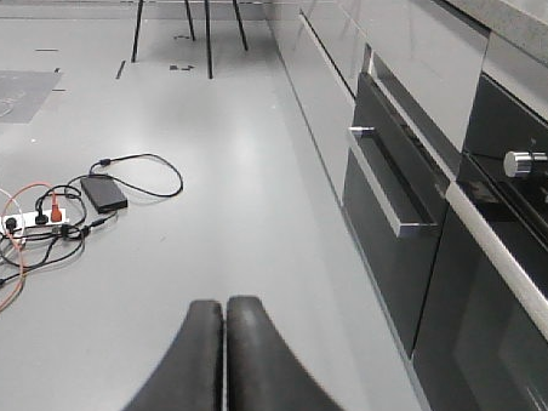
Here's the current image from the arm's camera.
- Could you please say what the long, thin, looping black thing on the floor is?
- A cable
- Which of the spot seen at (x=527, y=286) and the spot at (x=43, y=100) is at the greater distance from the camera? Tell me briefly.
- The spot at (x=43, y=100) is further.
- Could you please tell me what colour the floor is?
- The floor is pale grey.
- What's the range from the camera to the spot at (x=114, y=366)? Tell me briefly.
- Maybe 4.3 feet.
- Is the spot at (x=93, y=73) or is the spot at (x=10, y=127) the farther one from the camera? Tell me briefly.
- My answer is the spot at (x=93, y=73).
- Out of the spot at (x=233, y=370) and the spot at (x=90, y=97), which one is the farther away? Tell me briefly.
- The spot at (x=90, y=97) is farther.
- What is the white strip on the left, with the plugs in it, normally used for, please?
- Powering several electrical devices
